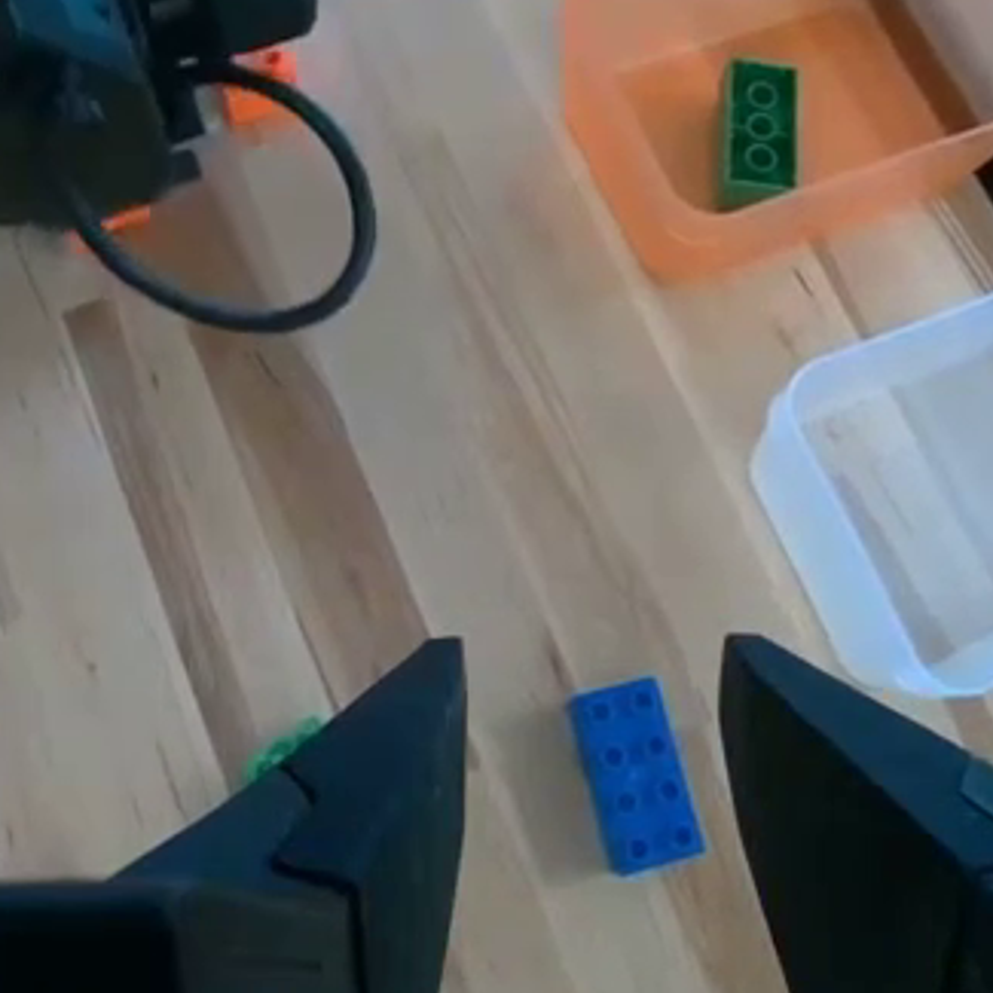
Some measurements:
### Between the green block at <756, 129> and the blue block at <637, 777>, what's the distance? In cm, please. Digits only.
28.6

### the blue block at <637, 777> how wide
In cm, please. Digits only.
3.4

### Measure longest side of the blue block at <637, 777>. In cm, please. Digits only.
6.4

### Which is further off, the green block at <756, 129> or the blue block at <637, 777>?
green block

